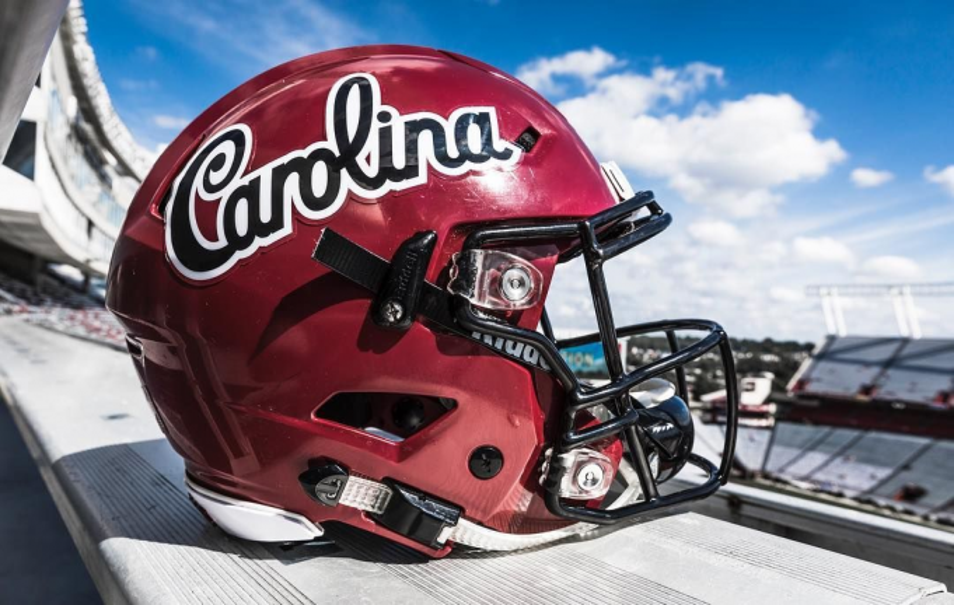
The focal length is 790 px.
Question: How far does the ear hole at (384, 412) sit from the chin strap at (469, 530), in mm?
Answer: 86 mm.

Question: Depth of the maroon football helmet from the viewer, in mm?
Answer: 379 mm.

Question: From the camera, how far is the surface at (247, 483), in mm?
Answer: 409 mm.

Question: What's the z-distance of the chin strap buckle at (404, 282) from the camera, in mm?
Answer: 379 mm.

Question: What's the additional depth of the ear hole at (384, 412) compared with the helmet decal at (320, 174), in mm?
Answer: 66 mm.

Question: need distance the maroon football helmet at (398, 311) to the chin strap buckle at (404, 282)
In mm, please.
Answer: 14 mm.

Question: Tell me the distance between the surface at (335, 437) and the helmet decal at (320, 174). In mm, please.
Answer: 132 mm.

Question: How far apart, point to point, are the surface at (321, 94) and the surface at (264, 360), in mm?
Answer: 139 mm.

